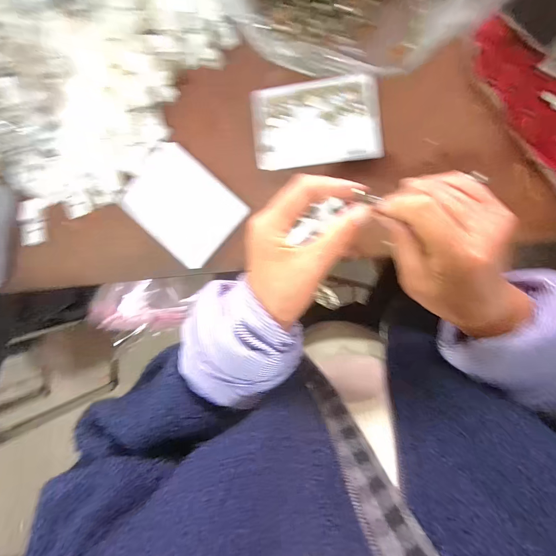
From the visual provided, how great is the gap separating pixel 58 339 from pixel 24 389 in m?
0.197

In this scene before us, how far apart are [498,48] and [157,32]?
38.2 centimetres

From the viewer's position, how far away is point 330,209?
238 mm

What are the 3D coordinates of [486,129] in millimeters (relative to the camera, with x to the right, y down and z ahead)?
(228, -162, 320)

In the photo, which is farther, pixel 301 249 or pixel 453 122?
pixel 453 122

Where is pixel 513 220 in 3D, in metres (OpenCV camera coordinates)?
(0.169, -0.042, 0.214)

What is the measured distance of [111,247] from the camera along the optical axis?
429 millimetres

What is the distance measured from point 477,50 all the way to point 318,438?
16.54 inches

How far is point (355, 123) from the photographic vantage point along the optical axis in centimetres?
33.3

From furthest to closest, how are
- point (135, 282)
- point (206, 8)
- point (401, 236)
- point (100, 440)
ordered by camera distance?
point (135, 282) > point (206, 8) > point (100, 440) > point (401, 236)

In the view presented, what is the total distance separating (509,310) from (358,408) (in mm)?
151

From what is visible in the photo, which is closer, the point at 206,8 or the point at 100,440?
the point at 100,440

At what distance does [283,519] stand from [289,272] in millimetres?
154

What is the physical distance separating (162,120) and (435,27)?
0.329 m

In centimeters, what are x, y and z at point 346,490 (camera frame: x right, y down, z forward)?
(4.6, 14.2, 21.4)

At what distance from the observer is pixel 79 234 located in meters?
0.406

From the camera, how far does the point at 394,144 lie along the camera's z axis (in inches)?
13.37

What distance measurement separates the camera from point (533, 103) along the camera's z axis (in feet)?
1.015

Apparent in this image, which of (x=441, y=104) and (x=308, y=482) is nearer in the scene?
(x=308, y=482)

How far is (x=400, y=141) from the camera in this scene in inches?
13.31

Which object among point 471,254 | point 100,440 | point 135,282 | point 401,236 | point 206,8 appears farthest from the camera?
point 135,282

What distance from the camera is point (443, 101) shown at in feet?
1.067

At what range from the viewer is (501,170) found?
0.325 m
